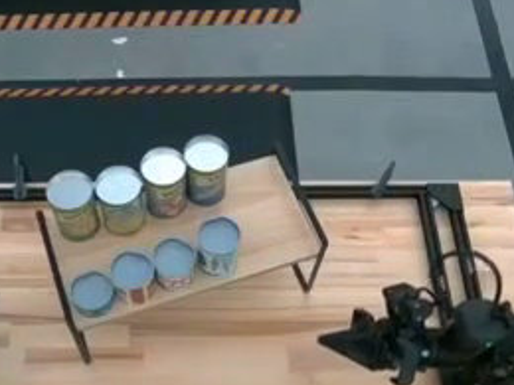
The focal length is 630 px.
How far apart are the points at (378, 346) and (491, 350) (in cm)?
14.9
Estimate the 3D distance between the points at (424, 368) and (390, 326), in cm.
7.0
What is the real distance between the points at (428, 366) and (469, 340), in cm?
7.9
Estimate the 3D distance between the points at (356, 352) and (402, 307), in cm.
8.4
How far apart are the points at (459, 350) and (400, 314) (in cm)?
8.6
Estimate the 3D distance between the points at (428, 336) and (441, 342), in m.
0.022
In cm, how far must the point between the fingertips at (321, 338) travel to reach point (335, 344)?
2.0
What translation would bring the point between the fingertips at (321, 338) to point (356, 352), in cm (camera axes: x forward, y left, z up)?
-0.8, -4.6, -1.8
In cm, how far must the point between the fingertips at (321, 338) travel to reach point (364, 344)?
5.7
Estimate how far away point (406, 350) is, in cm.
76.0
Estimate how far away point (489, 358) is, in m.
0.829
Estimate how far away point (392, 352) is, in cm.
80.6
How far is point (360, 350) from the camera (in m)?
0.840
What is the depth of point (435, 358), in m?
0.837
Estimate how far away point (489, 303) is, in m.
0.790
